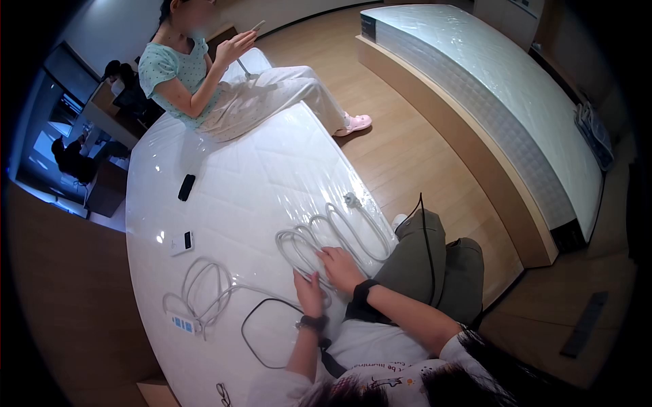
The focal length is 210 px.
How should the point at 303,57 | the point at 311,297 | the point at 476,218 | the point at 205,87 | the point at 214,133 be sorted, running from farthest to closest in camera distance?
the point at 303,57 → the point at 476,218 → the point at 214,133 → the point at 205,87 → the point at 311,297

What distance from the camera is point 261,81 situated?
0.743 meters

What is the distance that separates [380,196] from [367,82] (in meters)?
0.936

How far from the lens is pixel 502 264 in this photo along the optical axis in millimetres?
768

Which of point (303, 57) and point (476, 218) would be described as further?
point (303, 57)

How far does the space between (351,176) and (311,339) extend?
44.0 centimetres

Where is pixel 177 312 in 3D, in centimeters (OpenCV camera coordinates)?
(-54.2, 37.0, 55.5)

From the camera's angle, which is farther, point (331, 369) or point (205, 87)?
point (205, 87)

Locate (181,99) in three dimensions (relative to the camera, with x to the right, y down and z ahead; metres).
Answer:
(-0.469, -0.365, 0.486)

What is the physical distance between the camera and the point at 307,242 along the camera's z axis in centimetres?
55.1

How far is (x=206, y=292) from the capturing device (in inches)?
22.22

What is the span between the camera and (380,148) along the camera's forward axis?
1122mm

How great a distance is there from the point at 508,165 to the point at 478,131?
0.230 meters

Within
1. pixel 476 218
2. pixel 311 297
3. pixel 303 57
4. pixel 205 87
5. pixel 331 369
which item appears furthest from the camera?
pixel 303 57

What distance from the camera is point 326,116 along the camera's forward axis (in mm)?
908

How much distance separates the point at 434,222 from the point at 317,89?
665 mm

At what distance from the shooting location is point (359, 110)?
1398 millimetres

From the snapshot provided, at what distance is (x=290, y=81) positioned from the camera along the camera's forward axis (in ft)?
2.265

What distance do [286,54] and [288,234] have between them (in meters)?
2.120

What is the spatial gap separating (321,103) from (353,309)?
2.588 ft

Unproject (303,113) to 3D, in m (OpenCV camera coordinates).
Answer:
(-0.077, -0.360, 0.704)

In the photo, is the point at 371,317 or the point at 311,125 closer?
the point at 371,317

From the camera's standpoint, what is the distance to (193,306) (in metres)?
0.565
